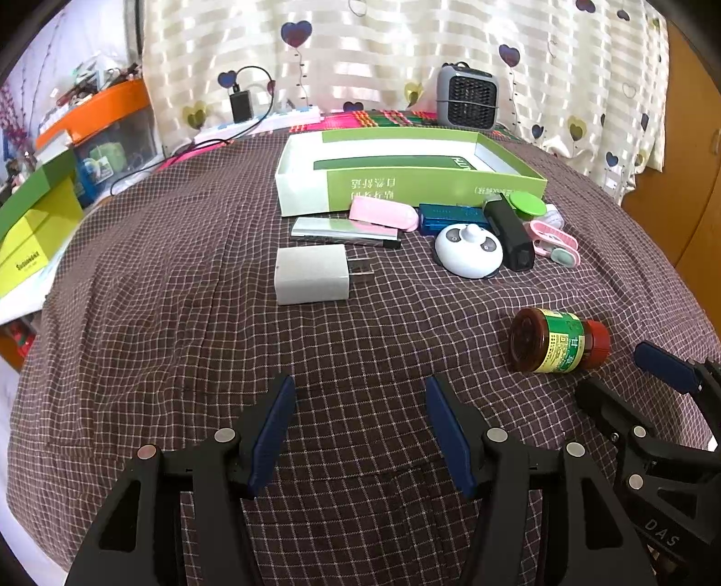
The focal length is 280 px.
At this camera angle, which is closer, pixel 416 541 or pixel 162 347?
pixel 416 541

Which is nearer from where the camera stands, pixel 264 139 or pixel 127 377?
pixel 127 377

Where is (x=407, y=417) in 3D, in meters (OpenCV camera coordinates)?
(0.020, 0.052, 0.109)

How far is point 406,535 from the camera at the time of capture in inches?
2.93

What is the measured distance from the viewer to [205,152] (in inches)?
12.32

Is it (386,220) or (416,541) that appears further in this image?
(386,220)

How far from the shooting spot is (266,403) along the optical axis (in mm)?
88

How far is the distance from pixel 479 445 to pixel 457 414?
1.5cm

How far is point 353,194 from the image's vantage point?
0.668 ft

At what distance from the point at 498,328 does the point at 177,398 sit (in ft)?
0.557

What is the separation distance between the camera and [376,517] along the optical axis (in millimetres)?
81

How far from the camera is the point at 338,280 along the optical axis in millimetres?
145

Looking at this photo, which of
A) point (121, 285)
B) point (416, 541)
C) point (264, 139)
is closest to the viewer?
point (416, 541)

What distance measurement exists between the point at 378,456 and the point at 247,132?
55.9cm

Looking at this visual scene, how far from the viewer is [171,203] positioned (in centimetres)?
26.0

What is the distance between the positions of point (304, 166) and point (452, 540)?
339 millimetres

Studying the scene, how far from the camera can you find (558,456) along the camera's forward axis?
0.192ft

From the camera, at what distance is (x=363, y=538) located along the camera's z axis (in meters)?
0.074

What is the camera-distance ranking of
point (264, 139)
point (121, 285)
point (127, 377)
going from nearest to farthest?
point (127, 377) → point (121, 285) → point (264, 139)

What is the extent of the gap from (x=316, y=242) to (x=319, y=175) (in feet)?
0.165

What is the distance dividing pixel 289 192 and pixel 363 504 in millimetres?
198

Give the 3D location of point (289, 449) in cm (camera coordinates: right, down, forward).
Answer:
(-2.9, 6.4, 10.0)

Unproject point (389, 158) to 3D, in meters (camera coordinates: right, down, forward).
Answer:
(0.034, -0.157, 0.301)
